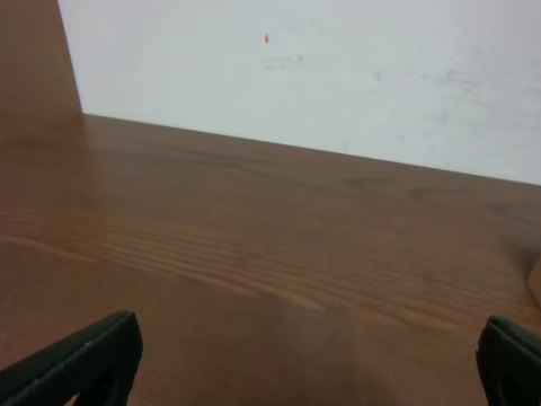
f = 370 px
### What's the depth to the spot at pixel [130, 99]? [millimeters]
around 695mm

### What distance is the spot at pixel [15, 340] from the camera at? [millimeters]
around 297mm

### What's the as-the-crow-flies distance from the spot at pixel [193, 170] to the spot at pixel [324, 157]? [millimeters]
around 210mm

